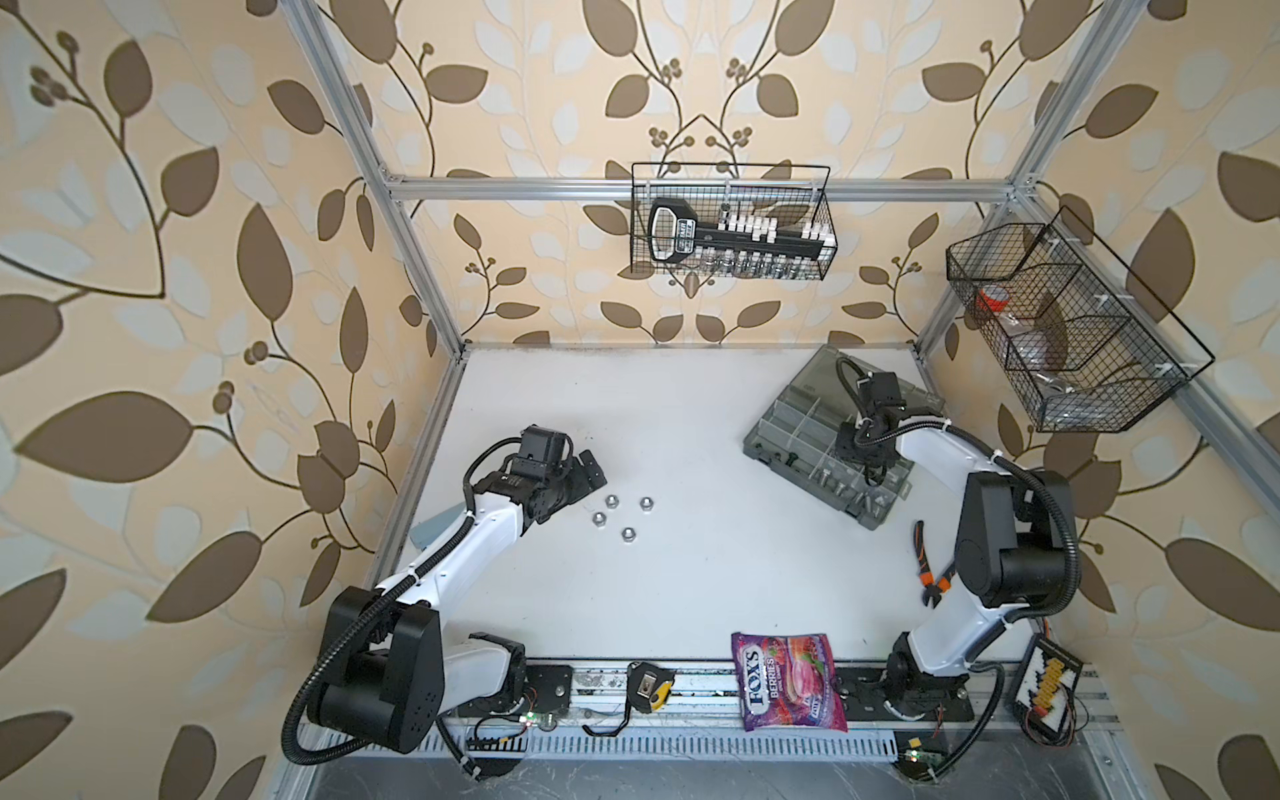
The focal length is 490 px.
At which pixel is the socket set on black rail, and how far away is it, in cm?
(733, 245), 86.4 cm
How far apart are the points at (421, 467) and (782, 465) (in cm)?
77.8
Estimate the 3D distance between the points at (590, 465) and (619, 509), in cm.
18.5
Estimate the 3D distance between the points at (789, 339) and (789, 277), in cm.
35.6
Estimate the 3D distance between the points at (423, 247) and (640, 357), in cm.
53.9
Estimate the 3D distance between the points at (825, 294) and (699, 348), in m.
0.326
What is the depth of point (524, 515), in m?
0.603
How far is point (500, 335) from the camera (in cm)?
124.2
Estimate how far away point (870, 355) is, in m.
1.207
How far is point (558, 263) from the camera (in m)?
1.074
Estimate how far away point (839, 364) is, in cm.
82.7
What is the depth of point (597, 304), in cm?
117.1
